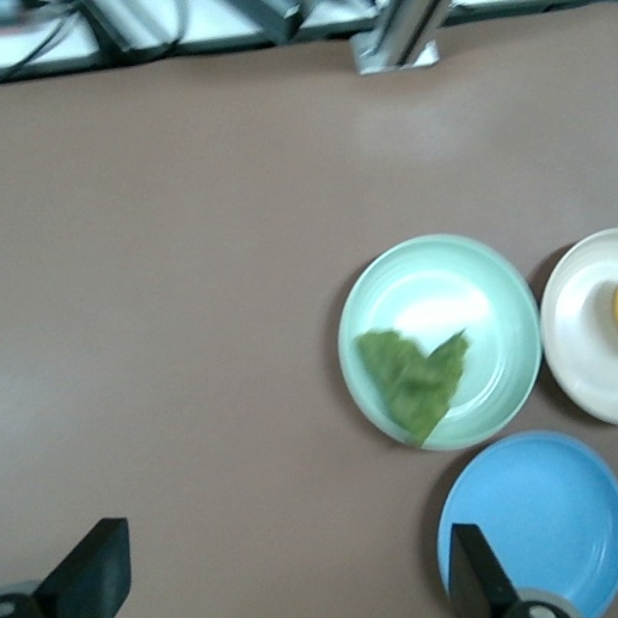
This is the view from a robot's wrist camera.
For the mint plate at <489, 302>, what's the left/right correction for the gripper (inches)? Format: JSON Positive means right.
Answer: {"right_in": 6.9}
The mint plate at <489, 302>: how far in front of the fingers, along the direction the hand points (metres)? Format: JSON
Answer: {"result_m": 0.390}
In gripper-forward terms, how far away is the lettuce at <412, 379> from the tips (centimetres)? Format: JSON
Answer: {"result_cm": 34.2}
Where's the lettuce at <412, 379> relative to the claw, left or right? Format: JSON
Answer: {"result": "right"}
